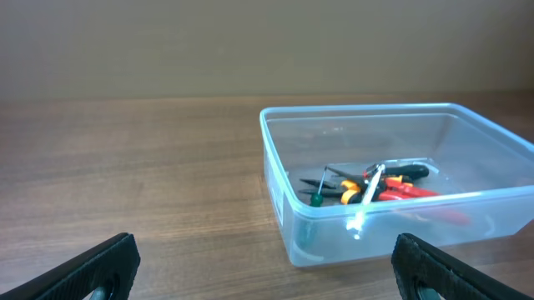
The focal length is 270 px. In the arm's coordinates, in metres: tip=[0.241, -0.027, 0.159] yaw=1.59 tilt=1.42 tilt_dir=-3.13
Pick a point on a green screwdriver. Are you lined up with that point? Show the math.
Green screwdriver: pixel (318, 198)
Spot straight below the gripper: below the image
Gap right in the image ≈ 0.073 m
Gap up in the image ≈ 0.183 m
Image right, in the arm's axes = (cos(yaw), sin(yaw)) = (cos(1.59), sin(1.59)) = (-0.019, 1.000)
Image up, in the arm's axes = (-sin(yaw), cos(yaw)) = (-1.000, -0.019)
Move = gap right × image right + gap up × image up = 0.073 × (-0.019, 1.000) + 0.183 × (-1.000, -0.019) = (-0.184, 0.070) m
New position = tip + move = (0.241, -0.027) + (-0.184, 0.070) = (0.057, 0.043) m
Length of the move = √((-0.184)² + 0.070²) = 0.197 m
Lined up (within 0.02 m)? 0.197 ≥ 0.02, so no
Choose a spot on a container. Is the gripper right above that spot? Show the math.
Container: pixel (347, 137)
Spot straight below the gripper: below the image
Gap right in the image ≈ 0.124 m
Gap up in the image ≈ 0.279 m
Image right, in the arm's axes = (cos(yaw), sin(yaw)) = (cos(1.59), sin(1.59)) = (-0.019, 1.000)
Image up, in the arm's axes = (-sin(yaw), cos(yaw)) = (-1.000, -0.019)
Move = gap right × image right + gap up × image up = 0.124 × (-0.019, 1.000) + 0.279 × (-1.000, -0.019) = (-0.281, 0.119) m
New position = tip + move = (0.241, -0.027) + (-0.281, 0.119) = (-0.040, 0.092) m
Length of the move = √((-0.281)² + 0.119²) = 0.305 m
Lined up (within 0.02 m)? 0.305 ≥ 0.02, so no
